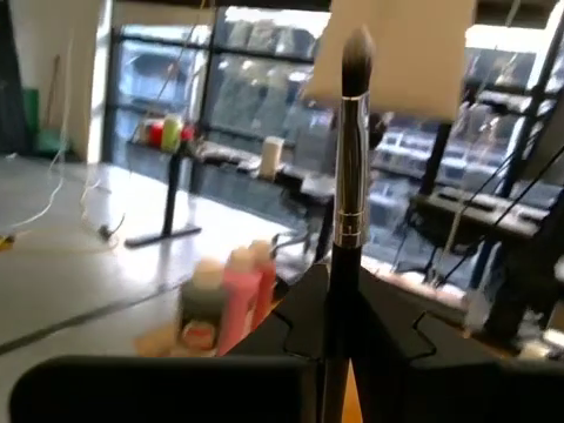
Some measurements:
1. What's the depth to the thin paintbrush near (348,176)?
approx. 8cm
2. Give me the depth of pixel (103,98).
approx. 477cm
3. What distance separates pixel (497,222) from the camera?
approx. 105cm
